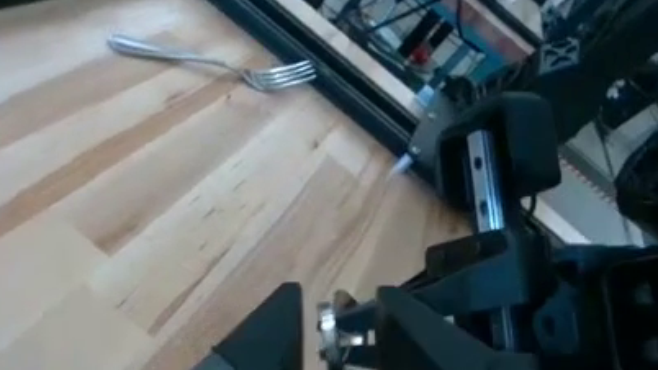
1. Find out if the point at x=231, y=120 is farther than 1000 mm from the camera
No.
2. Find out if the point at x=56, y=56 is farther than 280 mm from the camera
Yes.
3. Find out if the point at x=203, y=323 is farther than 170 mm from the camera
Yes.
4. Find out if the point at x=210, y=302 is farther than 600 mm from the camera
No.
